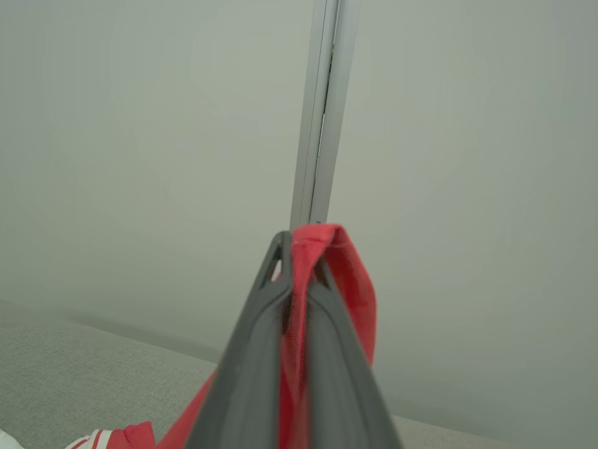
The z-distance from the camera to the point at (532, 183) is 47.8 centimeters.
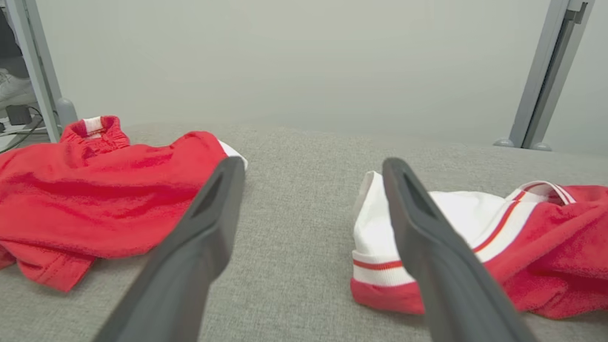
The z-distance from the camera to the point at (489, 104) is 65.1 centimeters.
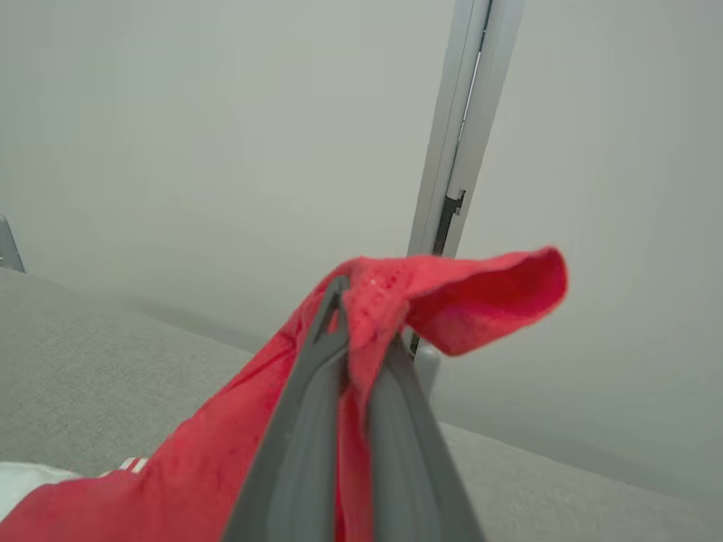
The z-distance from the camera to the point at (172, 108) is 55.9 centimeters.
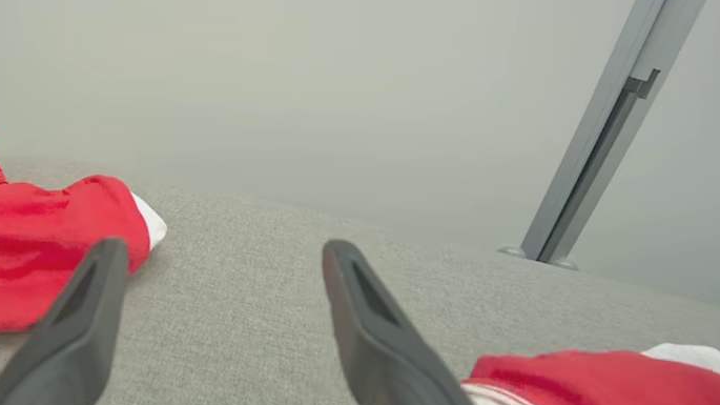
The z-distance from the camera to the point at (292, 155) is 72.2 centimeters.
